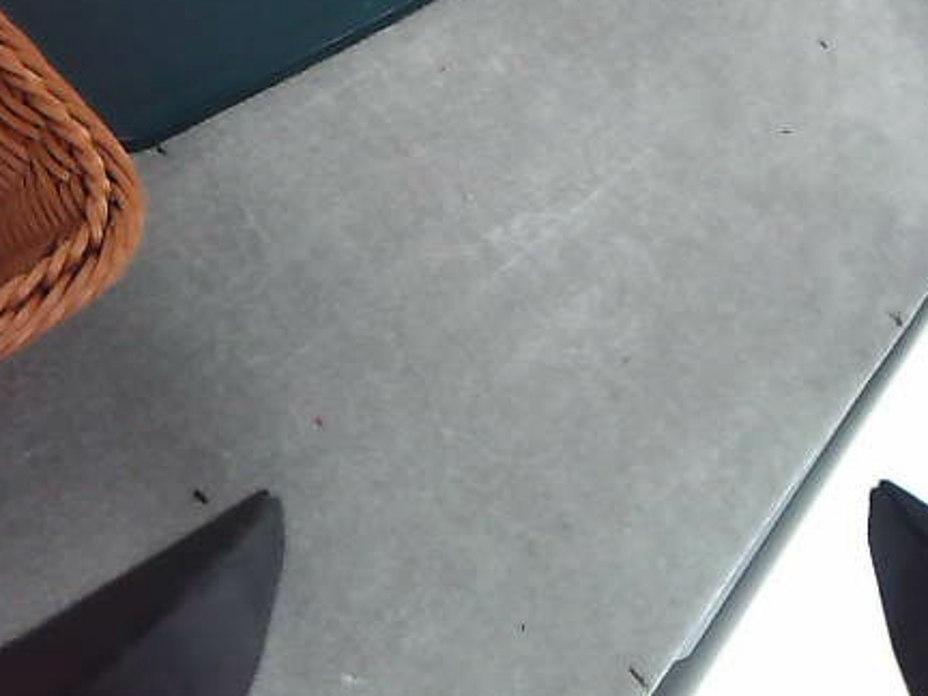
- gripper lateral delta to the wicker basket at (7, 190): 16.4 cm left.
- the wicker basket distance to camera: 27.9 cm.
